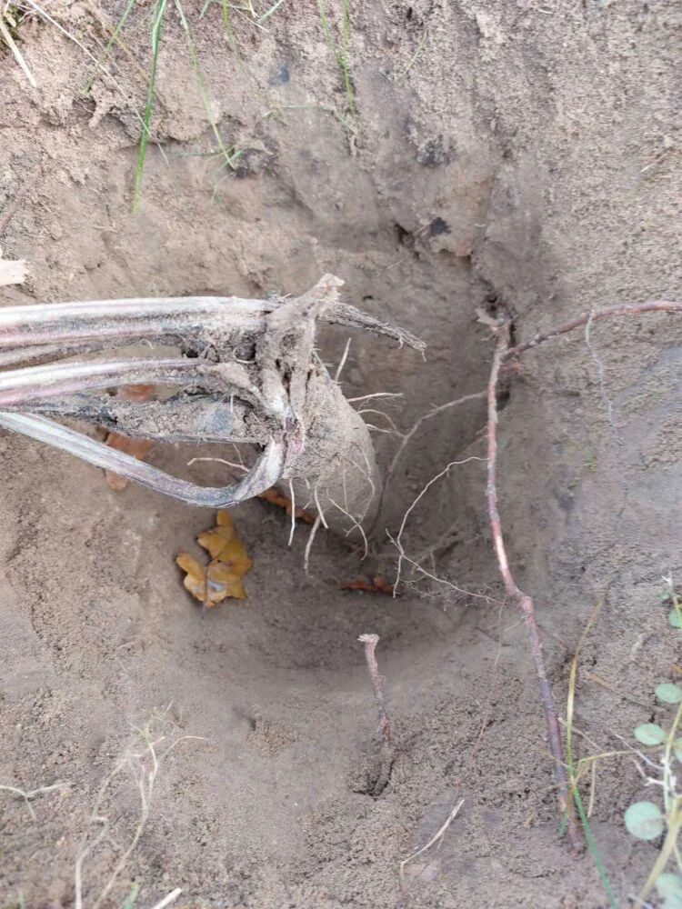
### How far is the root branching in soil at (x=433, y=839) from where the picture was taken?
16.6 inches

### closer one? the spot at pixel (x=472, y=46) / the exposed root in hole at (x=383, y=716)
the exposed root in hole at (x=383, y=716)

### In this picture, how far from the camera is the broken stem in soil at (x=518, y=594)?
17.9 inches

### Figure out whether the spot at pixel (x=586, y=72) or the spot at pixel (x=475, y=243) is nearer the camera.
the spot at pixel (x=586, y=72)

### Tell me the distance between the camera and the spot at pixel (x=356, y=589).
26.6 inches

